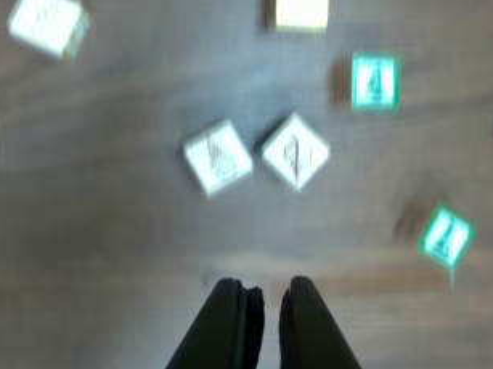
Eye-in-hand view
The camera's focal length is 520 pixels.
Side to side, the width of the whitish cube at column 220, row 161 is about 3.1 centimeters.
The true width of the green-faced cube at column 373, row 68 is 2.9 centimeters.
